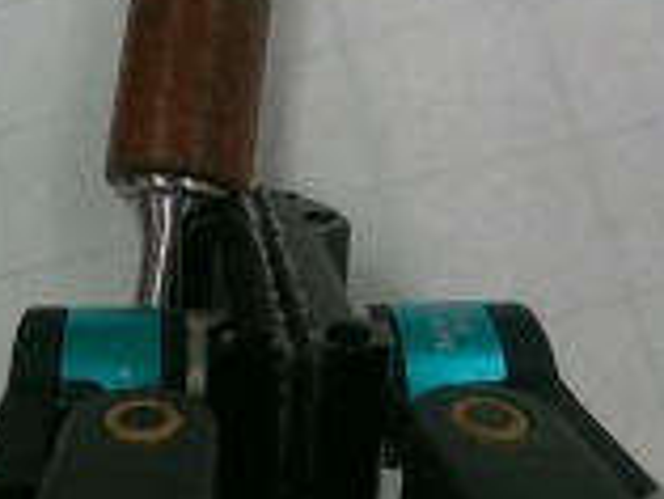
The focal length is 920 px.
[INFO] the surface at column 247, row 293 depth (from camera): 7.9 cm
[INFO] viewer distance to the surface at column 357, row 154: 11.6 cm
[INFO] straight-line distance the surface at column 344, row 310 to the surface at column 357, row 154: 4.3 cm
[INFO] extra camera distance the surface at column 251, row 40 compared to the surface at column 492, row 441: 3.2 cm
